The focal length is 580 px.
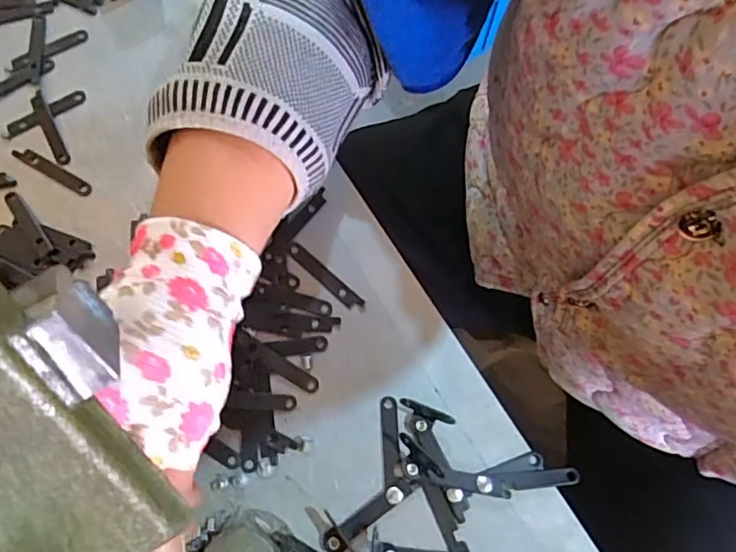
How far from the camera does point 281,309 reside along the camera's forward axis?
319 millimetres

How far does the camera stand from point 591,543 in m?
0.286

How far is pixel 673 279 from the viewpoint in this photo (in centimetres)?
25.9

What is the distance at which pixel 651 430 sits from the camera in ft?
1.371

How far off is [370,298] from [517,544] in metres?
0.144

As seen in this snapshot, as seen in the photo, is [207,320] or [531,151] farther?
[531,151]

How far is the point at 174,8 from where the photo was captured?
372 mm

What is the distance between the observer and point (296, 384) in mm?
308

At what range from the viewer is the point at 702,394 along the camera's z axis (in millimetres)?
291

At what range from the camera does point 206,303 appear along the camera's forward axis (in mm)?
230

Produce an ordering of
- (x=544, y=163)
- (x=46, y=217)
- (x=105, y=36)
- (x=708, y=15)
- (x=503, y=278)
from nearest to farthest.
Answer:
(x=708, y=15), (x=544, y=163), (x=46, y=217), (x=105, y=36), (x=503, y=278)

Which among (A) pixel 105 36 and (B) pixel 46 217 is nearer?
(B) pixel 46 217

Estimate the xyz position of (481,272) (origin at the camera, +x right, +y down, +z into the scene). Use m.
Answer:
(0.091, -0.003, 0.460)

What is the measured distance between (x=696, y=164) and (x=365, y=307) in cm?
17.2

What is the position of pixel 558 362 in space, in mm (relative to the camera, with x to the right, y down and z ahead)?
(143, 65, 433)

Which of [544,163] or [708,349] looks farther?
[544,163]

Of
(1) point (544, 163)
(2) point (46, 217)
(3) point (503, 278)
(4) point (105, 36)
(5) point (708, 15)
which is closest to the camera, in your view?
(5) point (708, 15)

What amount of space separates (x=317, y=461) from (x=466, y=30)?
232 millimetres

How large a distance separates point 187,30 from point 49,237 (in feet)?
0.510

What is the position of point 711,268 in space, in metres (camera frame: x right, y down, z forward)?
(0.146, -0.003, 0.244)

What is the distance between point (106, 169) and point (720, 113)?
0.315 metres

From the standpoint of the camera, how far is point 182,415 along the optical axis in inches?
8.43

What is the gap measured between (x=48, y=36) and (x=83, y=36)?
2.3 cm
